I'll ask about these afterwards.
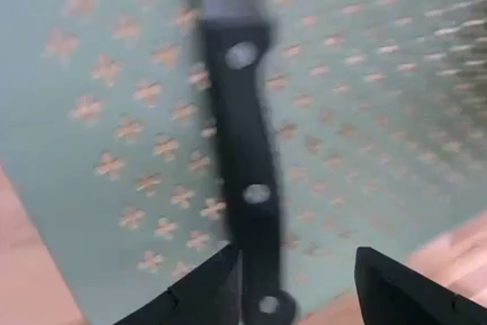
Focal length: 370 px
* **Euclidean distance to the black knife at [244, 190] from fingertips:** 0.029 m
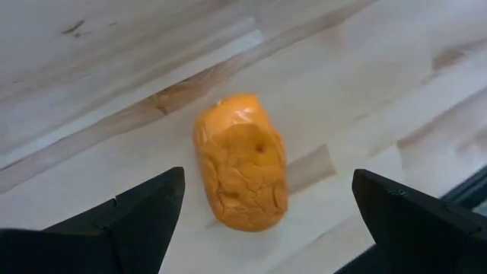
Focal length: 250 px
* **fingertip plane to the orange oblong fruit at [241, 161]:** 0.026 m
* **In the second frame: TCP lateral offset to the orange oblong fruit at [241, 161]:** left: 0.012 m
